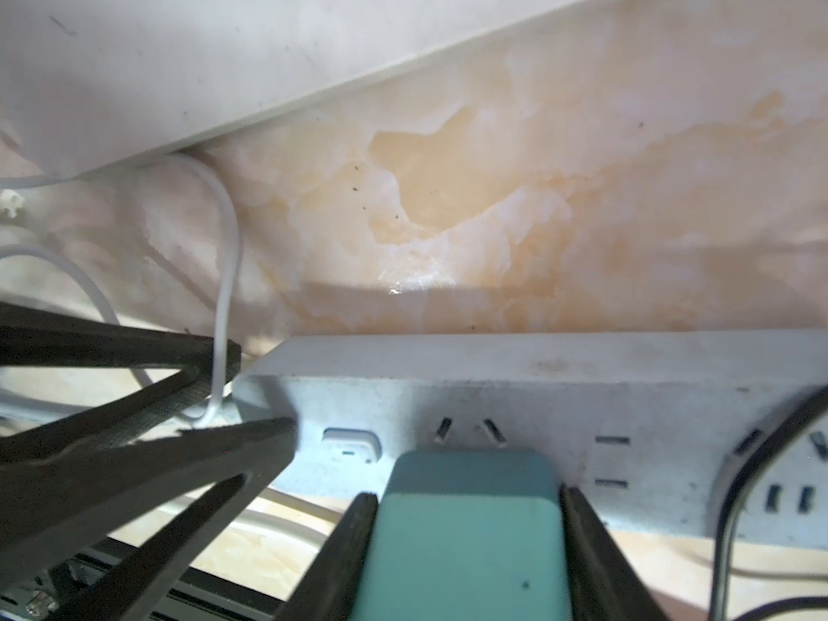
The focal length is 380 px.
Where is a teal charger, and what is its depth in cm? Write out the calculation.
Position in the image: (461, 548)
Edge pixels: (368, 550), (565, 550)
Size in the image = 565 - 368 = 197 px
Real size ≈ 4.0 cm
Depth = focal length * real size / size in the image = 380 * 4.0 / 197 = 7.7 cm
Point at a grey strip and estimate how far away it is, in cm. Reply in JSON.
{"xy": [576, 385], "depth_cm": 9.2}
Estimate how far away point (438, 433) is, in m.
0.105
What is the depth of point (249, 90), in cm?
9.6
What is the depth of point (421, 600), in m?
0.069
